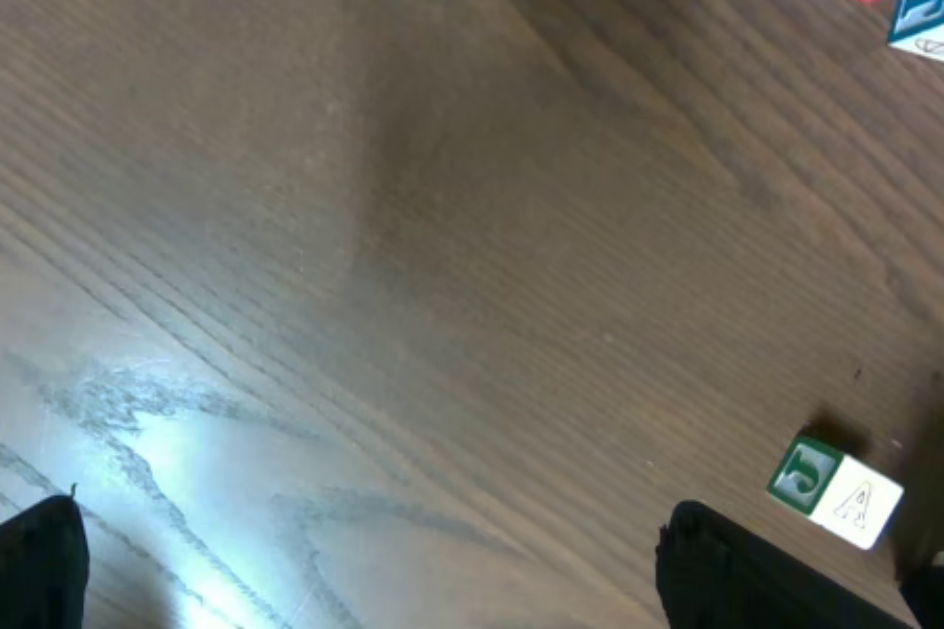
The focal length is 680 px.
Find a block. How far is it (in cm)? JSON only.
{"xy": [836, 492], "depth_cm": 26.9}
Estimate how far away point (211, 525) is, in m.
0.280
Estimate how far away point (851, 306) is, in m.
0.295
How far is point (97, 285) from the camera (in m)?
0.269
